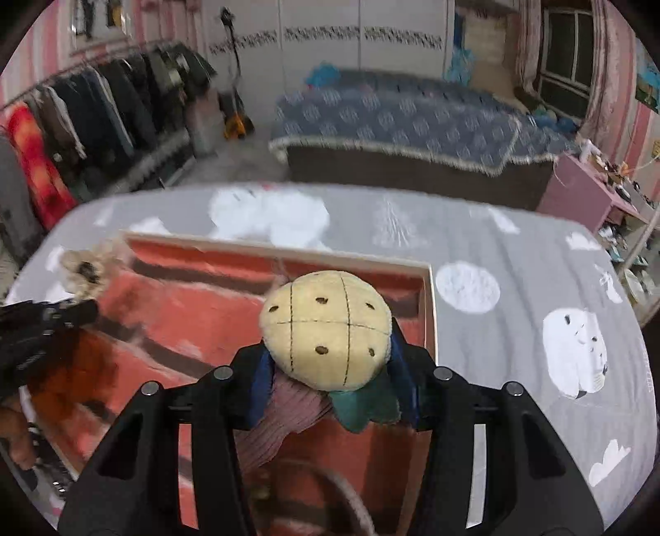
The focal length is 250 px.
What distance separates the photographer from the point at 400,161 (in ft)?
3.872

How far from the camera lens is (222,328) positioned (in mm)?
183

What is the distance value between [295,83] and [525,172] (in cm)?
265.7

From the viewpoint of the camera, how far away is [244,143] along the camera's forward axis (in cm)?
241.9

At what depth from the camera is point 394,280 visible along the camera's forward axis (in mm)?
190

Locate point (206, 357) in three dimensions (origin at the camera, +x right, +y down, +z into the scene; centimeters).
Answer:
(-9.2, 7.1, 16.5)

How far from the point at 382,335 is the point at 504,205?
1.633 metres

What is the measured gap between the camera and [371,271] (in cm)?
19.1

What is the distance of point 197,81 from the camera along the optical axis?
1.573m

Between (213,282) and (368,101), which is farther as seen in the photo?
(368,101)

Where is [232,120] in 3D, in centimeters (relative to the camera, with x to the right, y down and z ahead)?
(-113.1, -164.8, 246.5)

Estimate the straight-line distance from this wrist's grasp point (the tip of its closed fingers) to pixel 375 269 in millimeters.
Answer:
76

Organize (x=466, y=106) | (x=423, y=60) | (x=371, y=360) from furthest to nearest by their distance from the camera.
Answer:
(x=423, y=60) → (x=466, y=106) → (x=371, y=360)

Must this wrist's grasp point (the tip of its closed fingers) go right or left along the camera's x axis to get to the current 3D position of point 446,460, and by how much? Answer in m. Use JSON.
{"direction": "right", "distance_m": 0.025}

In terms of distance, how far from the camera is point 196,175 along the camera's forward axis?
78.37 inches

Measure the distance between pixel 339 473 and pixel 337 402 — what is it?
7.1 centimetres

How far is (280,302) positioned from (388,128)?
1.223 meters

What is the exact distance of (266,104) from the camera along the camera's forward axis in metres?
2.700

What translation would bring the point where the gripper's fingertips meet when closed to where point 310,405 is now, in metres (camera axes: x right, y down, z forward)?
(-0.010, 0.026, -0.031)

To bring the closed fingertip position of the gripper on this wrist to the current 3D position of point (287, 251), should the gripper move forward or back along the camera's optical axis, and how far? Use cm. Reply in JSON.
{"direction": "forward", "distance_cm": 7.0}

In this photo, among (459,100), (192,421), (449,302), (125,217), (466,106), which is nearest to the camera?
(192,421)

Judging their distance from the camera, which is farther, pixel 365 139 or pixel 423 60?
pixel 423 60

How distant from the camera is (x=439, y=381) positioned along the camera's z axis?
69mm

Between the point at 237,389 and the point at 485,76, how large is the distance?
11.638 feet

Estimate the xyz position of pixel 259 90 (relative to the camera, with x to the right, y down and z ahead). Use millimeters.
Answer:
(-878, -2149, 2560)

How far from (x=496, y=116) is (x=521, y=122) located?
18.7 centimetres
